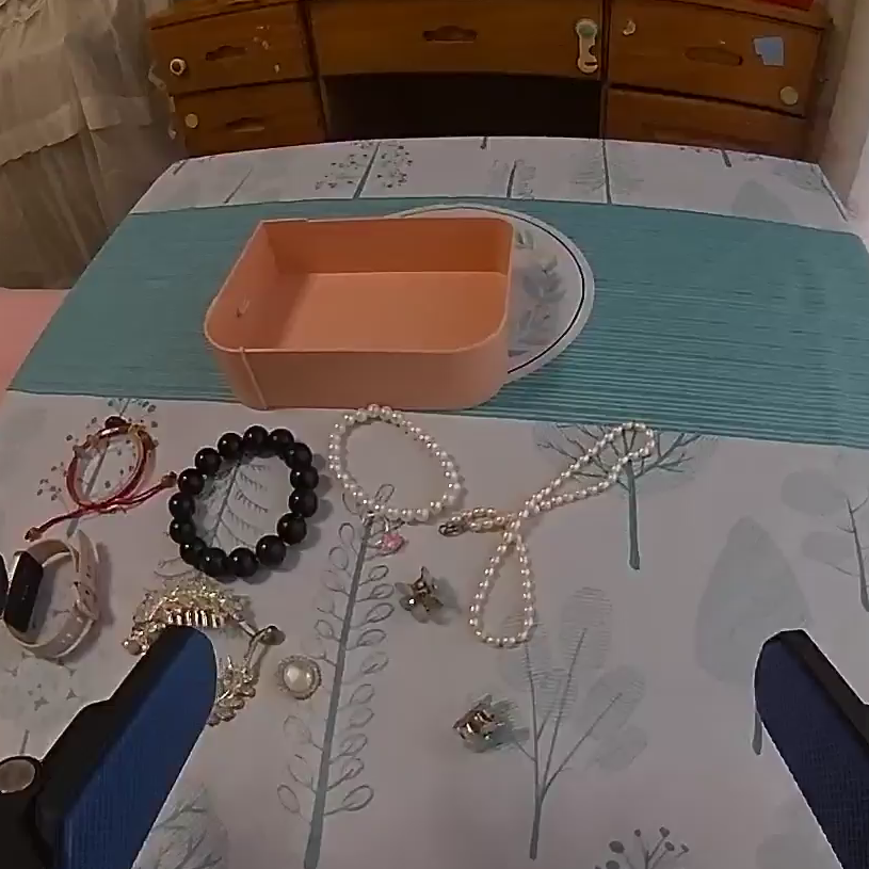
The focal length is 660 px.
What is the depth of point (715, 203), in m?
0.490
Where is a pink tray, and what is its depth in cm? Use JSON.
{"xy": [328, 312], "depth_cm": 42.4}
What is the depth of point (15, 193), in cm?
114.6
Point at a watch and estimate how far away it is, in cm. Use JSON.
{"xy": [62, 630], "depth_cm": 27.6}
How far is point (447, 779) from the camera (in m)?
0.248
